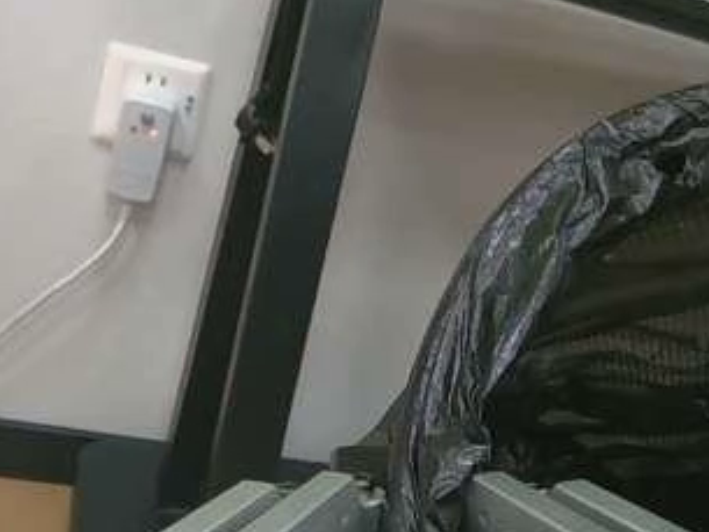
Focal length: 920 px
Q: Give me the range from the camera to the point at (31, 38). In meters, please.
A: About 0.737 m.
Q: Give me the range from the camera to the point at (254, 417). In meters, please.
A: About 0.553 m.
Q: Give me the range from the camera to the point at (533, 61). In meters, please.
A: About 0.813 m.
Q: Give me the range from the camera to the point at (308, 312). In meters, please.
A: About 0.546 m.
Q: Give me the range from the camera to the point at (512, 1). In meters, please.
A: About 0.787 m.
Q: Give me the range from the camera to the point at (573, 73). In meters, please.
A: About 0.823 m.
Q: the point at (468, 26) further than 2 m from cam
A: No.
Q: The point at (533, 61) to the point at (31, 38), how far (meters)?
A: About 0.428 m.
